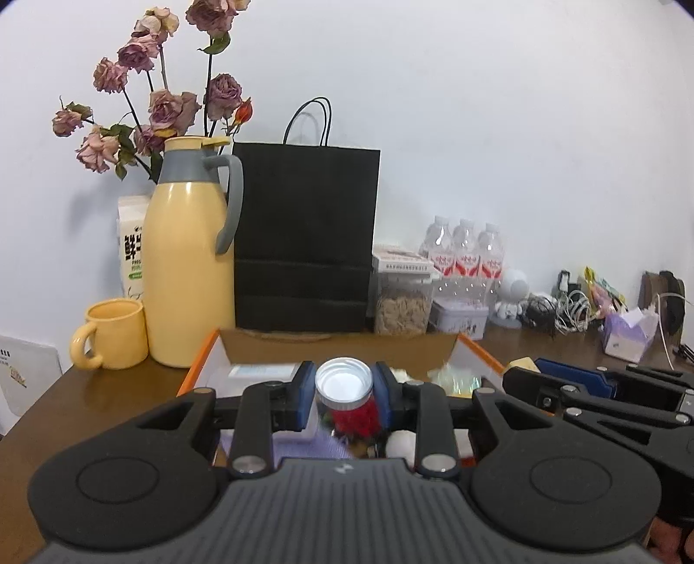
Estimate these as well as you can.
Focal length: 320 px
The spot at pixel column 145, row 191 appears at a camera distance of fifty-eight centimetres.
Measured in 3D, the distance from the spot at pixel column 270, row 290 to the spot at pixel column 476, row 210 is forty-eight centimetres.
In this photo, of the spot at pixel column 270, row 290 and the spot at pixel column 476, row 210, the more distant one is the spot at pixel column 476, row 210.
Of the spot at pixel column 182, row 226 and the spot at pixel column 302, row 172, the lower depth value goes to the spot at pixel column 182, row 226.
From the viewpoint of this photo, the spot at pixel column 204, row 537 is four centimetres away.
The picture puts the spot at pixel column 593, row 310 at a depth of sixty-nine centimetres.
